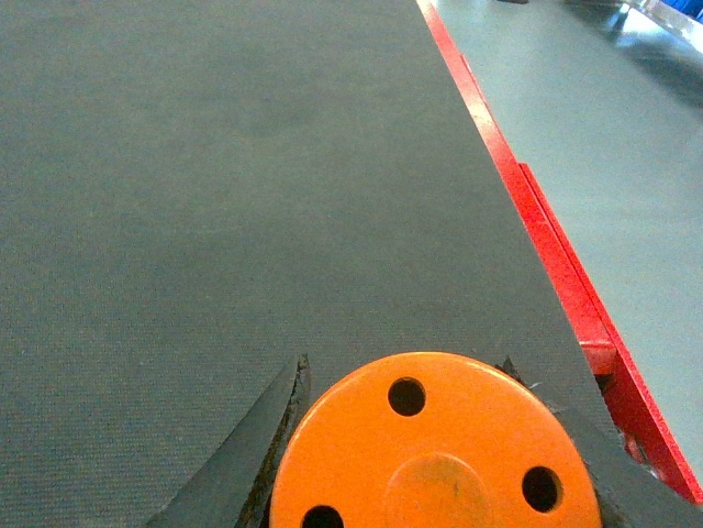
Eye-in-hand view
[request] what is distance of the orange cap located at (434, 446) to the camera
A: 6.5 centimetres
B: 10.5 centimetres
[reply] A
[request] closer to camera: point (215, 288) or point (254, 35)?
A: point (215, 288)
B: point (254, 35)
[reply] A
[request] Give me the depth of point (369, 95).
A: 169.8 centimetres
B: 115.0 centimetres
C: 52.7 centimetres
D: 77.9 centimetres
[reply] C
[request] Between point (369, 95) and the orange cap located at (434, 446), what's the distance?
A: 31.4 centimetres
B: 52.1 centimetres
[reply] B
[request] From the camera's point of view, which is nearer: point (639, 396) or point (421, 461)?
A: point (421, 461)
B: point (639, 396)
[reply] A
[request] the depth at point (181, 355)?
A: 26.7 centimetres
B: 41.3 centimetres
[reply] A
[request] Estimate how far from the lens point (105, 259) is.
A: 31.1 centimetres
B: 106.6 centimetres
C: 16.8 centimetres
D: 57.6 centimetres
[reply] A
